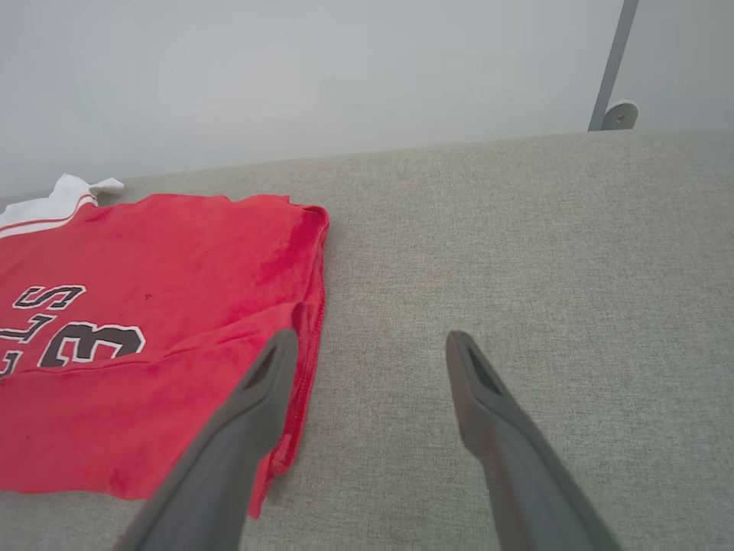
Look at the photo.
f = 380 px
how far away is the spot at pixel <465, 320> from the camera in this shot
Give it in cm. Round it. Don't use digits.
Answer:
Twenty-three centimetres.
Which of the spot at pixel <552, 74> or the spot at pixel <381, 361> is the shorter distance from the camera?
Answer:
The spot at pixel <381, 361>.
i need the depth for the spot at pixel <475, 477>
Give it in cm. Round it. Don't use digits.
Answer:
Seventeen centimetres.
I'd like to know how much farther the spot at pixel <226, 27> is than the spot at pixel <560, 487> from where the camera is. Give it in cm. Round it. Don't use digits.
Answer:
Forty centimetres.
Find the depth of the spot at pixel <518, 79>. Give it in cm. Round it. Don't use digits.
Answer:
Forty-seven centimetres.
